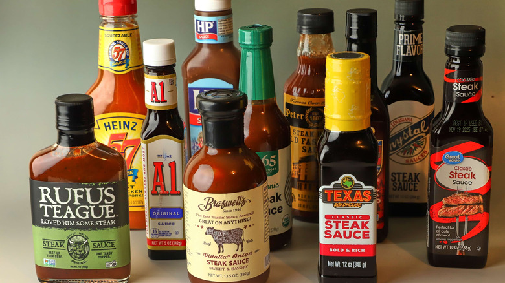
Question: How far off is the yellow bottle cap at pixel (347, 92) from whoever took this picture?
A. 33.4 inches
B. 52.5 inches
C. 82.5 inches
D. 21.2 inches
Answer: A

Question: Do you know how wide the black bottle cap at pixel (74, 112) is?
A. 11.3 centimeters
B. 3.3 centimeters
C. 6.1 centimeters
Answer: B

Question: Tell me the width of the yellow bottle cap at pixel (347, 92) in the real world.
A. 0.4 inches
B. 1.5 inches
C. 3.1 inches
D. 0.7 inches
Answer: B

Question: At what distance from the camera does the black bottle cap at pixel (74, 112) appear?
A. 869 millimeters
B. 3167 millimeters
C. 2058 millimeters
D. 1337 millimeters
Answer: A

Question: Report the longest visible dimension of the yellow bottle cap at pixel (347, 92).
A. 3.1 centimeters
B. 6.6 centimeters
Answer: B

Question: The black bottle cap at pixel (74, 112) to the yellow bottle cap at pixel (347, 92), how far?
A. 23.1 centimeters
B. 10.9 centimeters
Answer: A

